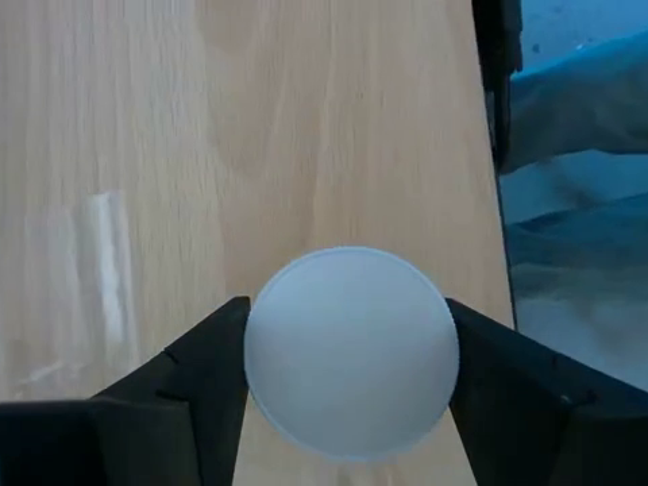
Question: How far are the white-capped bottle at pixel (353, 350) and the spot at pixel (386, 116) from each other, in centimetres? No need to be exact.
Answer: 10 centimeters.

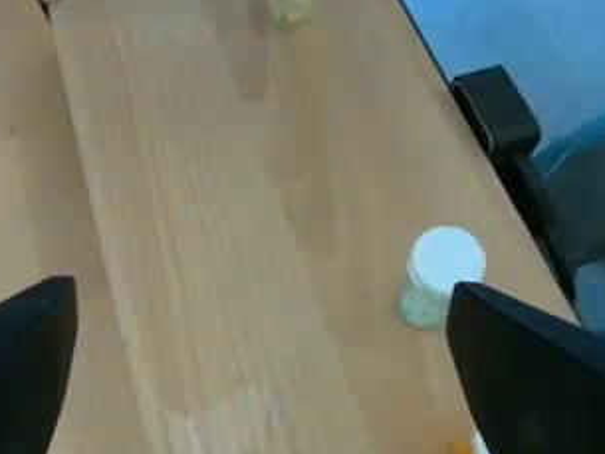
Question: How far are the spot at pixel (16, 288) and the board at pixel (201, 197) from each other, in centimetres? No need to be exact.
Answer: 13 centimeters.

